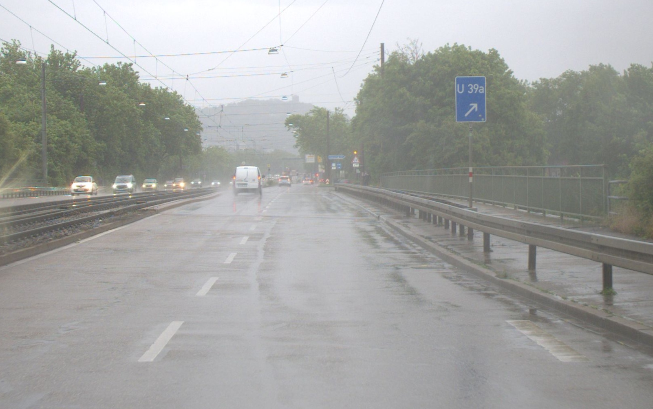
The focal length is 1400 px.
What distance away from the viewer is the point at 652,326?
12.8m

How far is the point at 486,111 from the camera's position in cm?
2757

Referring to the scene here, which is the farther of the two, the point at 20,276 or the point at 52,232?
the point at 52,232

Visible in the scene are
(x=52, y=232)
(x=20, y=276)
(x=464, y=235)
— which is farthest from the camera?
(x=52, y=232)

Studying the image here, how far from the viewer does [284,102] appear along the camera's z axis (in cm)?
2773

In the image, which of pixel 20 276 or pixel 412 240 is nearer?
pixel 20 276

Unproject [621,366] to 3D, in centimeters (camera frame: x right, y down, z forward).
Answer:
(235, 128, 1118)

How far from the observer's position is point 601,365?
11022 mm

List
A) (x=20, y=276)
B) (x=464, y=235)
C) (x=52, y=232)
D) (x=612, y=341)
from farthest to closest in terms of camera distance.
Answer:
(x=52, y=232) > (x=464, y=235) > (x=20, y=276) > (x=612, y=341)

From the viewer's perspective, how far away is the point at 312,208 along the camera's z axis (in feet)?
91.4

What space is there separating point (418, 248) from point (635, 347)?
15.6m

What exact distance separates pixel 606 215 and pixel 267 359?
19.7 meters

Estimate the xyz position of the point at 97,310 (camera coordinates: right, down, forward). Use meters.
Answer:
(-2.51, 1.15, 15.30)

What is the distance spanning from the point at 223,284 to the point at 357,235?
31.6 ft

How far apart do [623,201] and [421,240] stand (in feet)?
17.2

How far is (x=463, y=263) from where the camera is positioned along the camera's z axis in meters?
27.7

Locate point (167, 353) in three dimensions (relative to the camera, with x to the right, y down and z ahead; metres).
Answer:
(-1.32, 1.22, 11.57)

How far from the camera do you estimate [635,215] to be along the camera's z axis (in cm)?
2851

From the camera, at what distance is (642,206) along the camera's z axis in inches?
1210

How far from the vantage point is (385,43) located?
90.7ft

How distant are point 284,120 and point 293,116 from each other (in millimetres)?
204

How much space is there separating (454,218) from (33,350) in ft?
73.1

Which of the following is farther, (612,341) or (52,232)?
(52,232)
